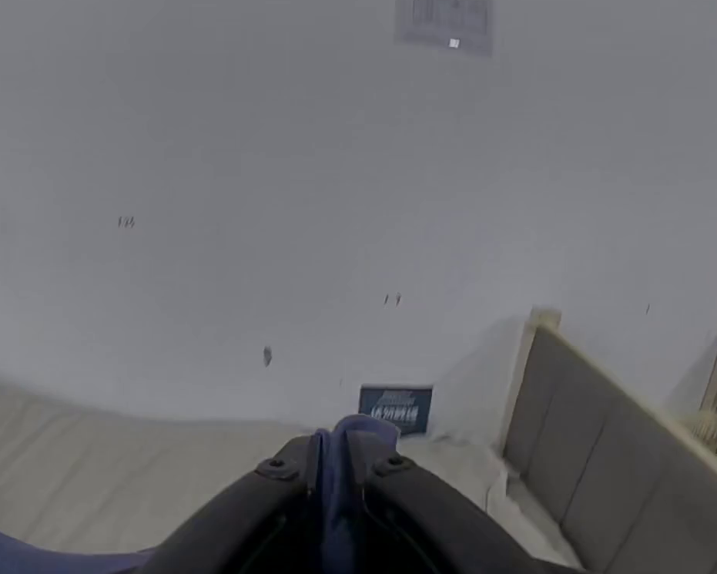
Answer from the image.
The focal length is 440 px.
Prompt: Depth reading at the point at x=212, y=131?
(A) 47.4 centimetres
(B) 83.8 centimetres
Response: B

Prompt: what depth is the point at x=145, y=451 at
(A) 132.1 centimetres
(B) 342.4 centimetres
(C) 82.1 centimetres
(D) 212.7 centimetres
Response: C

Prompt: How far is the point at x=145, y=451 away from the point at x=561, y=271?
(A) 27.0 centimetres
(B) 52.8 centimetres
(C) 13.8 centimetres
(D) 103.1 centimetres
Response: D

Prompt: Which is nearer to us in this shot, the point at x=442, y=93 or the point at x=561, y=271?
(A) the point at x=442, y=93
(B) the point at x=561, y=271
Response: A

